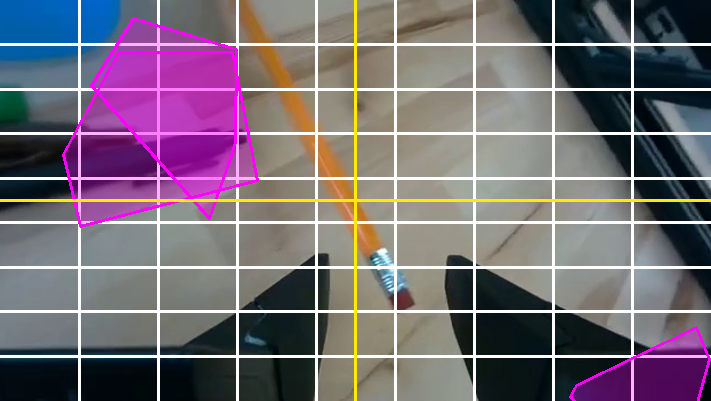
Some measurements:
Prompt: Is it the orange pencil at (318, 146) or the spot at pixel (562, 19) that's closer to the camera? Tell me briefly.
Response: Going with the orange pencil at (318, 146).

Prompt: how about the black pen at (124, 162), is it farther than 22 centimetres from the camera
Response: Nope.

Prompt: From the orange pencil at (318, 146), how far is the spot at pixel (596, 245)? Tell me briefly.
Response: My estimate is 20.9 centimetres.

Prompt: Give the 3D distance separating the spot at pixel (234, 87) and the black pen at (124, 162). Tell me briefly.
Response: 5.7 centimetres or so.

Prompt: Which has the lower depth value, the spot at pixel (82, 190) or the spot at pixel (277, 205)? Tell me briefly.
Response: The spot at pixel (82, 190) is closest.

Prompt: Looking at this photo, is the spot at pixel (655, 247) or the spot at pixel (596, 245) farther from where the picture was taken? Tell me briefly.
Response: The spot at pixel (655, 247).

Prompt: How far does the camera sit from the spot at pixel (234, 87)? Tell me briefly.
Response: Roughly 15.9 centimetres from the viewpoint.

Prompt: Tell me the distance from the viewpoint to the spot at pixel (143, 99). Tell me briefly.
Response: The spot at pixel (143, 99) sits about 13.8 centimetres away.

